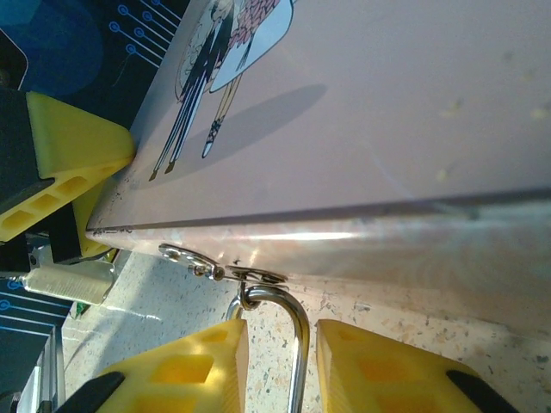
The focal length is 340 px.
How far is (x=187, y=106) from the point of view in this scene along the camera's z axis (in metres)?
0.106

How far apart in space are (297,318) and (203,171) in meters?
0.050

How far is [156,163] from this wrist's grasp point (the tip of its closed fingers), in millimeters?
65

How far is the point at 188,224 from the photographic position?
67 mm

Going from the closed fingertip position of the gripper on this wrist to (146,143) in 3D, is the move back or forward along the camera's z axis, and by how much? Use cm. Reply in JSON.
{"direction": "forward", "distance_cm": 4.0}

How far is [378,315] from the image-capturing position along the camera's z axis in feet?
0.401

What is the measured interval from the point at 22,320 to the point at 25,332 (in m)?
0.023

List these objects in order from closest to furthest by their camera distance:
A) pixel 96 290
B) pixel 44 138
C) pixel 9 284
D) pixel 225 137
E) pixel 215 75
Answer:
pixel 225 137, pixel 215 75, pixel 44 138, pixel 96 290, pixel 9 284

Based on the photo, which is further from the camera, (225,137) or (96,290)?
(96,290)

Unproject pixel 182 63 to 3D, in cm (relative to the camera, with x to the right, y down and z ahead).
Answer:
(-4.1, -6.3, 14.4)

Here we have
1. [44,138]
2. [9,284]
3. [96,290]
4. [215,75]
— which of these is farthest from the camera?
[9,284]

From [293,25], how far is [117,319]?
360 millimetres

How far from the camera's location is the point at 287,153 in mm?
50

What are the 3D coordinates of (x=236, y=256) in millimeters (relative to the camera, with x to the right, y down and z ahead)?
(-8, 9, 65)

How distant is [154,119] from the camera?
140mm

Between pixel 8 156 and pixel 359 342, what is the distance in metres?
0.127

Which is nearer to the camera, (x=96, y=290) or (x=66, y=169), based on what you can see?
(x=66, y=169)

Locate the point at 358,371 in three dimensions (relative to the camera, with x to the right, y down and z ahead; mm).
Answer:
(16, 31, 65)

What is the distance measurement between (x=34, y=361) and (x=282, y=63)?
0.745 meters

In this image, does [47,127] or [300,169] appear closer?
[300,169]

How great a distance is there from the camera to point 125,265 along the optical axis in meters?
0.405

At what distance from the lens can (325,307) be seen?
0.469 ft

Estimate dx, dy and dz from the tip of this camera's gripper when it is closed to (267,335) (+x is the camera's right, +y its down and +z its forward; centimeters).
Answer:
(-0.6, 2.6, 7.1)

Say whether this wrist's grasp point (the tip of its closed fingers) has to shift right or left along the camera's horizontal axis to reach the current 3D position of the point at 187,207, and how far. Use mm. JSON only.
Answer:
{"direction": "left", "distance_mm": 20}

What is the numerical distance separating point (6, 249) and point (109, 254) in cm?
30.5

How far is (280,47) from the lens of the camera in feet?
0.221

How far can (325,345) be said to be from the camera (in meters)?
0.076
